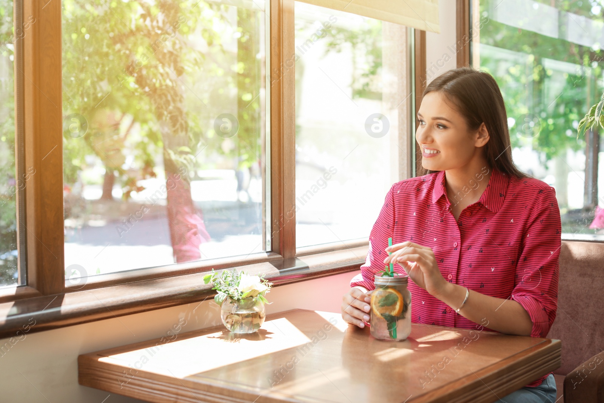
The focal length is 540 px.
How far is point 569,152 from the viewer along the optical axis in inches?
111

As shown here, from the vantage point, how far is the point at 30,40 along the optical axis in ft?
4.91

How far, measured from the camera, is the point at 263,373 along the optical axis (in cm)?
124

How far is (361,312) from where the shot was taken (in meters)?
1.61

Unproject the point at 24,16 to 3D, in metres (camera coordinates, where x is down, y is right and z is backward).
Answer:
(-0.52, -0.77, -1.50)

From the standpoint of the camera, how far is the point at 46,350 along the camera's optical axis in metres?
1.42

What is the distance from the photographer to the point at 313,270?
7.42 ft

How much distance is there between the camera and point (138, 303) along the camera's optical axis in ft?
5.23

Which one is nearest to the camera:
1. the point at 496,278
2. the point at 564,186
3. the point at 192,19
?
the point at 496,278

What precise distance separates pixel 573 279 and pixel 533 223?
2.26 ft

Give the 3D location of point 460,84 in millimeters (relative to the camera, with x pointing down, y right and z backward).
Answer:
(-387, 523, -1778)

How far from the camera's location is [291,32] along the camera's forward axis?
2314mm

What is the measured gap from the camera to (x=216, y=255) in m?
2.10

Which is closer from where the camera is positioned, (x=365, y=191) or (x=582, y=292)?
(x=582, y=292)

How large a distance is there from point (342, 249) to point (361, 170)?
0.47 metres

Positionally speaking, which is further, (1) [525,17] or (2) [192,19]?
(1) [525,17]

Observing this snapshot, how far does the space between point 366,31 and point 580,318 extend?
70.7 inches

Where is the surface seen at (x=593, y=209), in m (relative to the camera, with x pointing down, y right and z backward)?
(0.04, 1.48, -2.73)

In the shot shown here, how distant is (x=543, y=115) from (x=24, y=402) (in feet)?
8.92

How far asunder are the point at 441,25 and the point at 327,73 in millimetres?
913

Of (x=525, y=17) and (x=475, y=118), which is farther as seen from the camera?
(x=525, y=17)

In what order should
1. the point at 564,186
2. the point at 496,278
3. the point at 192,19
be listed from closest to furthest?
the point at 496,278, the point at 192,19, the point at 564,186

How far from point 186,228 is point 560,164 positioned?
2.01 m
